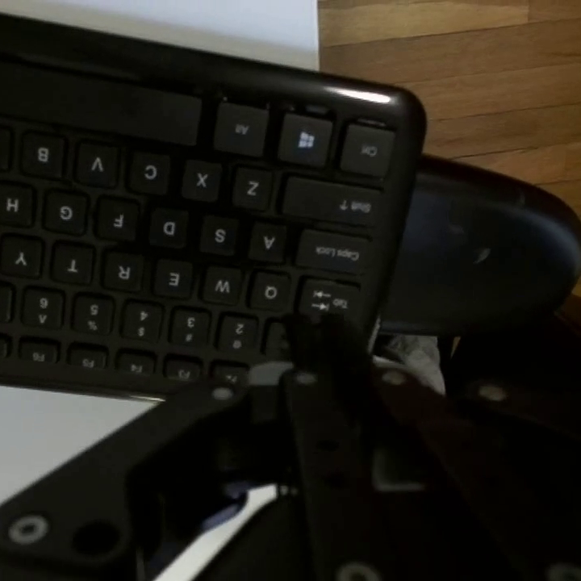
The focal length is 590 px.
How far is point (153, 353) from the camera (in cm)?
23.5
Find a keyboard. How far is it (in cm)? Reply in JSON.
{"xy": [48, 233], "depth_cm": 21.9}
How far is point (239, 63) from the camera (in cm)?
20.6
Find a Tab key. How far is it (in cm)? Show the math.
Location: (329, 300)
Endpoints: (301, 296), (361, 303)
Span in the image = √((361 − 301)² + (303 − 296)²) = 60 px
Physical span ≈ 2.4 cm
Depth = focal length × physical span ÷ span in the image = 590 × 2.4 ÷ 60 = 23.6 cm
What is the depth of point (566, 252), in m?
0.325
